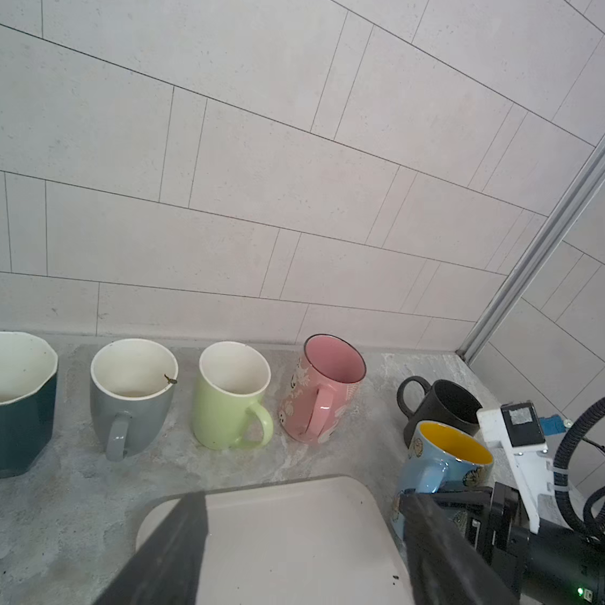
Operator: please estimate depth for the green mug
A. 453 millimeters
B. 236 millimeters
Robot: A. 453 millimeters
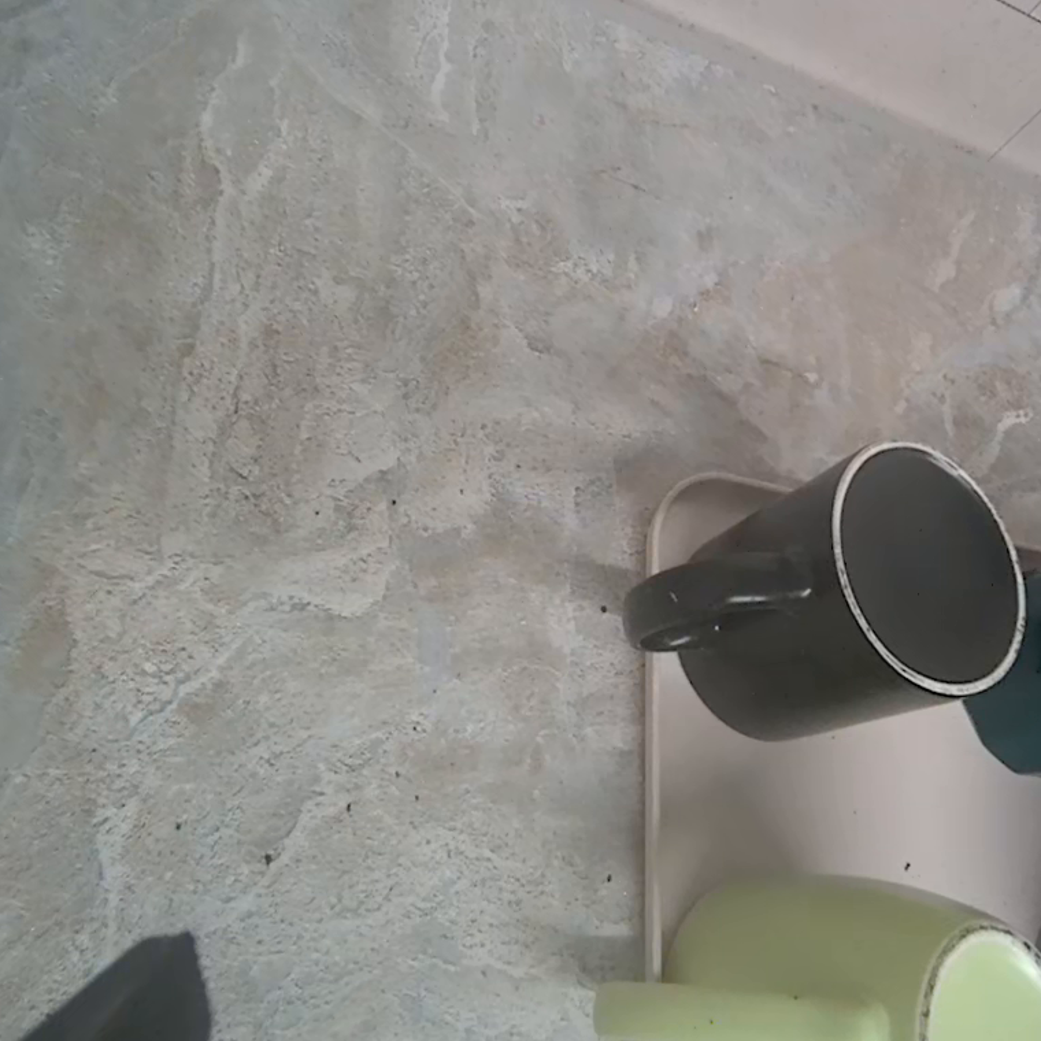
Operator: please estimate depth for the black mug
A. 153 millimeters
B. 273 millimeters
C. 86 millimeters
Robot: B. 273 millimeters
